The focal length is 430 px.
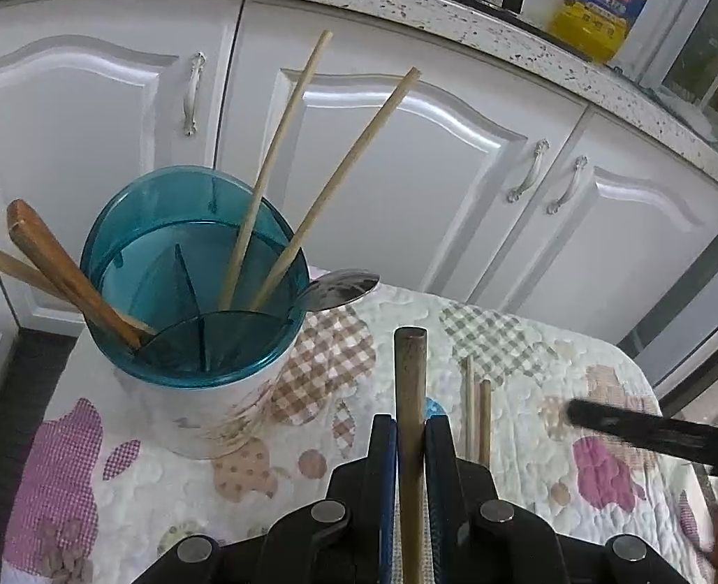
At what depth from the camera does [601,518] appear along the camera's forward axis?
0.285m

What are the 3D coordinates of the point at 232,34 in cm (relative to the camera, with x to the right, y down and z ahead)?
(-14.7, -28.6, 40.2)

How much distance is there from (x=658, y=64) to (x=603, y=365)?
96.3 centimetres

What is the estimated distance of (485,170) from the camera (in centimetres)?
54.7

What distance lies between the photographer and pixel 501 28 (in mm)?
385

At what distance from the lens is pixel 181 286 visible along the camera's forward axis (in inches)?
9.86

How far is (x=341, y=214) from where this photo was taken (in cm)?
59.4

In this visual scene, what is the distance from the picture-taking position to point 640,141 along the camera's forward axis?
498 millimetres

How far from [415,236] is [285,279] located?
1.386 feet

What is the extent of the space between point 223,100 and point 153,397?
1.316 ft

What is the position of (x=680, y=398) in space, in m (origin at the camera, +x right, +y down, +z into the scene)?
(0.906, 0.288, 0.941)

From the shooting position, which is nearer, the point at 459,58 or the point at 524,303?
the point at 459,58

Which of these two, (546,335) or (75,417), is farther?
(546,335)

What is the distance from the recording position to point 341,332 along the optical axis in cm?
35.8

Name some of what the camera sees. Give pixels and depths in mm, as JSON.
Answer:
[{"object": "dark wooden chopstick", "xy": [411, 402], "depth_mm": 109}, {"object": "teal utensil holder", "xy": [197, 283], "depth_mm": 253}, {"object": "metal spoon", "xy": [343, 288], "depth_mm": 200}, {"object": "quilted cloth", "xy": [85, 521], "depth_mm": 197}]

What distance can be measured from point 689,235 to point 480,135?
0.482 meters

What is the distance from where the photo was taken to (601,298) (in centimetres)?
75.4

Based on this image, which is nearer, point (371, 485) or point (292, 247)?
point (371, 485)
